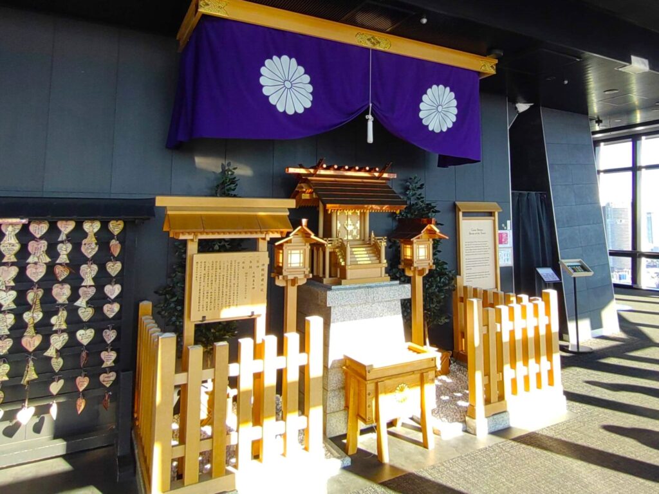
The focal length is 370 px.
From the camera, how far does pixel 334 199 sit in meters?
2.83

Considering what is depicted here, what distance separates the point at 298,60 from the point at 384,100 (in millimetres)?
839

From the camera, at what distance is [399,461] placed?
2.38 meters

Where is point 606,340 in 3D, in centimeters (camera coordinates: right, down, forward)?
(387, 131, 511)

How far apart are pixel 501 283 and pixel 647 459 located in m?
2.71

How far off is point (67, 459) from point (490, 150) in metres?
5.30

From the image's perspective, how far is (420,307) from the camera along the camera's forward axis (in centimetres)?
346

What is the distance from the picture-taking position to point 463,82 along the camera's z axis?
370cm

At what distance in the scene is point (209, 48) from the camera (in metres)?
2.67

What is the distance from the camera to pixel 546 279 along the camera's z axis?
483 centimetres

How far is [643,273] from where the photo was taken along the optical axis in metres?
8.69

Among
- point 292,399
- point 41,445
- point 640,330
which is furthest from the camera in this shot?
point 640,330

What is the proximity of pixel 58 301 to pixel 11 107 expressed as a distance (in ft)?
4.87

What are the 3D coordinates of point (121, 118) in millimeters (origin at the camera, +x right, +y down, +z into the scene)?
(-1690, -1047, 2971)

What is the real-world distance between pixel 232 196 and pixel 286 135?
720 millimetres

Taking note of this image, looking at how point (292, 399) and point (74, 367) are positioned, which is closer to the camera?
point (292, 399)

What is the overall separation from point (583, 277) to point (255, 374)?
529 centimetres

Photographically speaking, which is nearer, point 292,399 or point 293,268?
point 292,399

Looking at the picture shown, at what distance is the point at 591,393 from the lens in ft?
11.1

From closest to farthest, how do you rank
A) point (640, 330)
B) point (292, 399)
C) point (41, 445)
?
point (292, 399)
point (41, 445)
point (640, 330)

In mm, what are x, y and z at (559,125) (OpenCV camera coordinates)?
(3507, -1859, 5578)

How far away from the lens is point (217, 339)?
9.53ft
